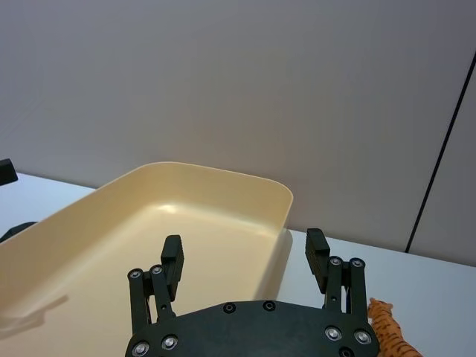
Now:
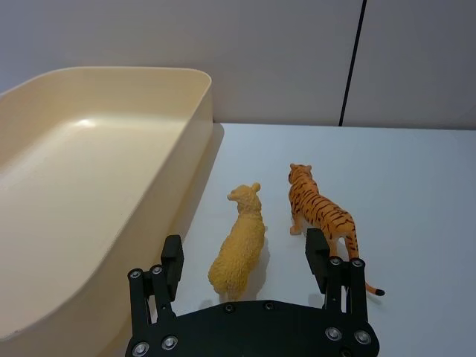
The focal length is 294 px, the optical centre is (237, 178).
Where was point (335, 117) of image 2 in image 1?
[403, 241]
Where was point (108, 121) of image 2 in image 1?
[187, 209]
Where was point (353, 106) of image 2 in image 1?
[424, 235]
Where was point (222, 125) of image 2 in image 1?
[290, 231]
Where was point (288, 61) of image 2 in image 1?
[364, 186]
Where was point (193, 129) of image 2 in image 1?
[277, 241]
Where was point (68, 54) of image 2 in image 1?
[170, 151]
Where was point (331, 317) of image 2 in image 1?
on the gripper
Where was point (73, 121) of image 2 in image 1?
[158, 204]
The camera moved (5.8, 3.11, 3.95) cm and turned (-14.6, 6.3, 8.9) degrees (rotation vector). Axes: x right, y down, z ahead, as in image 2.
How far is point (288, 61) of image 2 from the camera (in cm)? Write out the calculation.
Same point in image 1: (364, 186)
Lens distortion: small
Corrected for the turn = (364, 186) rotated by (14.6, -6.3, -8.9) degrees = (325, 94)
Parallax in x = 325 − 288 = 37 px
Pixels from centre = 325 − 237 = 88 px
Depth = (focal length × move right − pixels from centre × move ahead) ÷ parallax = (294 × 5.8 − 88 × 3.95) ÷ 37 = (1705.2 − 347.6) ÷ 37 = 1357.6 ÷ 37 = 36.7 cm
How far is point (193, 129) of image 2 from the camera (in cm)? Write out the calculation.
Same point in image 1: (277, 241)
Lens distortion: small
Corrected for the turn = (277, 241) rotated by (14.6, -6.3, -8.9) degrees = (247, 161)
Parallax in x = 247 − 193 = 54 px
Pixels from centre = 247 − 237 = 10 px
Depth = (focal length × move right − pixels from centre × move ahead) ÷ parallax = (294 × 5.8 − 10 × 3.95) ÷ 54 = (1705.2 − 39.5) ÷ 54 = 1665.7 ÷ 54 = 30.8 cm
